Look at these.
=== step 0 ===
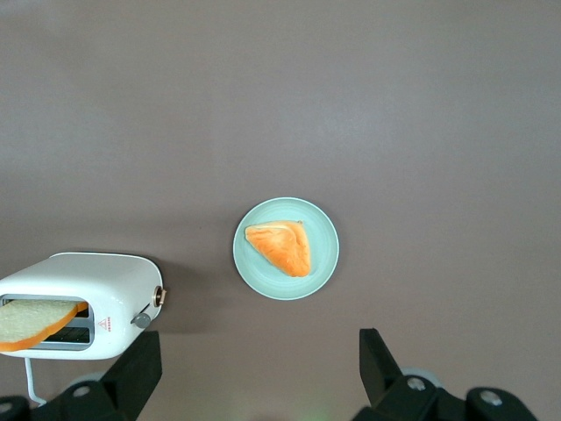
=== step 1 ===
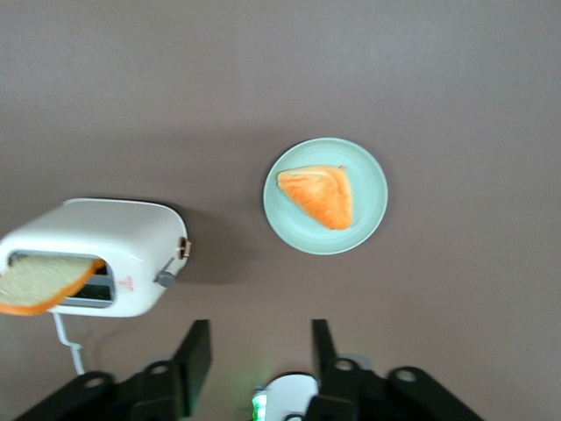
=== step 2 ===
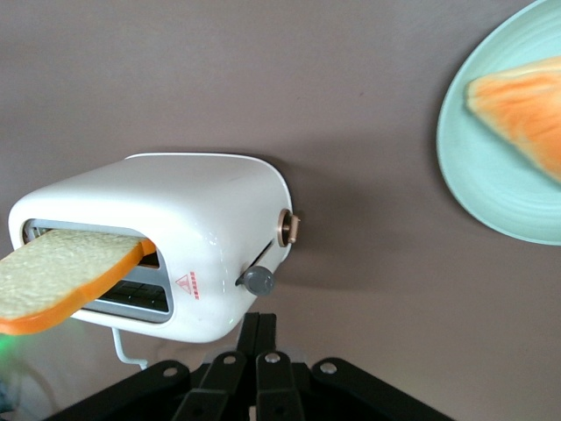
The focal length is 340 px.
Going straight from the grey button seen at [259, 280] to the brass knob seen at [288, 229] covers 103 millimetres.
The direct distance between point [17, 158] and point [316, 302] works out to 469 millimetres.
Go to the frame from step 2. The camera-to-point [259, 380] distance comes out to 97 millimetres.
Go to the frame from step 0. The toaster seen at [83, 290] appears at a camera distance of 504 millimetres.
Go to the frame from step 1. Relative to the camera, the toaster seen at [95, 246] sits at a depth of 450 millimetres.
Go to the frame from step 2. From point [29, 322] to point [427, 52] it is 360 millimetres.
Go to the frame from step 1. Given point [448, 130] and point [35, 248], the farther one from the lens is point [448, 130].
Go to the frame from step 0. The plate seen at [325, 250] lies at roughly 651 millimetres from the camera.
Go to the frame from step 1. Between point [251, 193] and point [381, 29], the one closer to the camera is point [381, 29].
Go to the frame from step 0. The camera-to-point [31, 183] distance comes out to 636 millimetres.
